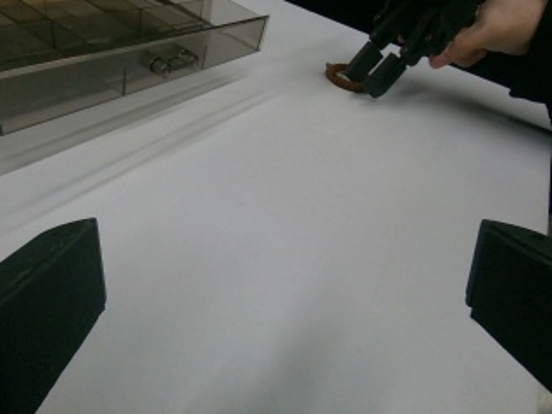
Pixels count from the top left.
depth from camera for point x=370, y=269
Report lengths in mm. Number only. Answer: 210
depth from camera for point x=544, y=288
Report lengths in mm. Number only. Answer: 72
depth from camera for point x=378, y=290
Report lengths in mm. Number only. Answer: 200
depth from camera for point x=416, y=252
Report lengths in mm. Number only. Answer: 231
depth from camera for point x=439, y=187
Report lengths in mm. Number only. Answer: 293
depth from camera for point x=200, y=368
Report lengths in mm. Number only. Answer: 146
